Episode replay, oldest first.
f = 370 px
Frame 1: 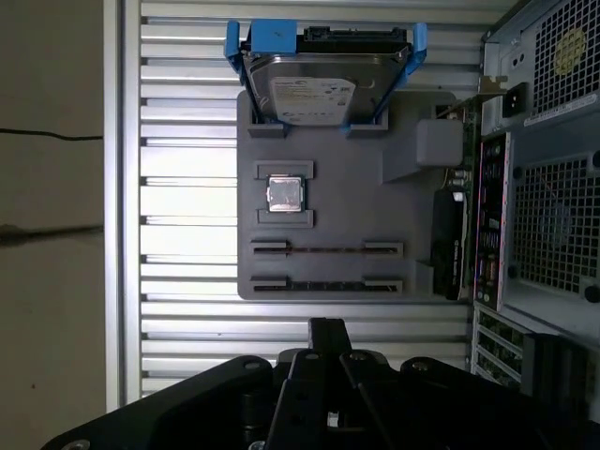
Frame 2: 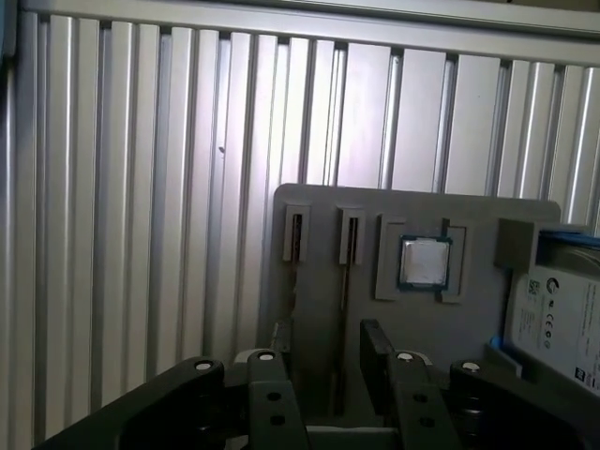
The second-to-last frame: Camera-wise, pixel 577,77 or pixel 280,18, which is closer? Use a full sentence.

Of pixel 577,77 and pixel 280,18, the camera is closer to pixel 577,77.

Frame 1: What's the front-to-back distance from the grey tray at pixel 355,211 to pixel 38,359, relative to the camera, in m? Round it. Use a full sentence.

Relative to the camera, pixel 38,359 is deeper than the grey tray at pixel 355,211 by 0.84 meters.

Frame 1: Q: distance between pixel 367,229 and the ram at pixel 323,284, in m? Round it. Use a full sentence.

The real-world distance between pixel 367,229 and the ram at pixel 323,284 is approximately 0.07 meters.

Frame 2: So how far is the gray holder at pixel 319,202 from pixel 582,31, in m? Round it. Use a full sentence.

The Euclidean distance from the gray holder at pixel 319,202 to pixel 582,31 measures 0.22 meters.

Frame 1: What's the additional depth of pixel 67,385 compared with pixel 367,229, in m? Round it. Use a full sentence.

Relative to the camera, pixel 67,385 is deeper than pixel 367,229 by 0.85 meters.

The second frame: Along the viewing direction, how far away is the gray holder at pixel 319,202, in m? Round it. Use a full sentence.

The estimated depth of the gray holder at pixel 319,202 from the camera is 0.25 meters.

